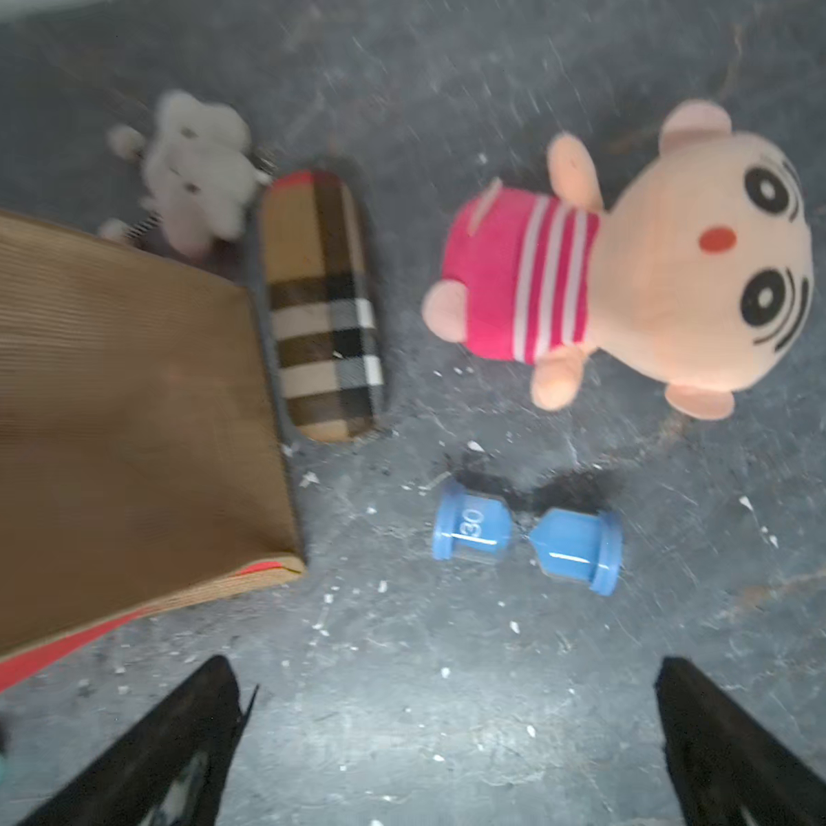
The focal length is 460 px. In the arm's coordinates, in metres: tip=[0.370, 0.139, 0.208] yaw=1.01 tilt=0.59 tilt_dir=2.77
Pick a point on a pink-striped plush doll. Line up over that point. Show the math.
Pink-striped plush doll: at (640, 264)
Spot straight below the gripper: (498, 548)
Offset right in the picture ≈ 0.067 m
Offset up in the picture ≈ 0.126 m
Picture right, in the arm's axes = (cos(yaw), sin(yaw)) = (cos(1.01), sin(1.01)) = (0.532, 0.847)
Picture up, in the arm's axes = (-sin(yaw), cos(yaw)) = (-0.847, 0.532)
Move = offset right × picture right + offset up × picture up = 0.067 × (0.532, 0.847) + 0.126 × (-0.847, 0.532) = (-0.071, 0.124) m
New position = tip + move = (0.370, 0.139) + (-0.071, 0.124) = (0.299, 0.263) m
Distance to move = √((-0.071)² + 0.124²) = 0.143 m
Lined up to begin with (within 0.02 m)? 0.143 ≥ 0.02, so no
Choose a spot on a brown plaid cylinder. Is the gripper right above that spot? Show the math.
Brown plaid cylinder: at (323, 308)
Spot straight below the gripper: (498, 548)
Offset right in the picture ≈ -0.102 m
Offset up in the picture ≈ 0.130 m
Picture right, in the arm's axes = (cos(yaw), sin(yaw)) = (cos(1.01), sin(1.01)) = (0.532, 0.847)
Picture up, in the arm's axes = (-sin(yaw), cos(yaw)) = (-0.847, 0.532)
Move = offset right × picture right + offset up × picture up = -0.102 × (0.532, 0.847) + 0.130 × (-0.847, 0.532) = (-0.164, -0.017) m
New position = tip + move = (0.370, 0.139) + (-0.164, -0.017) = (0.206, 0.122) m
Distance to move = √((-0.164)² + (-0.017)²) = 0.165 m
Lined up (within 0.02 m)? 0.165 ≥ 0.02, so no
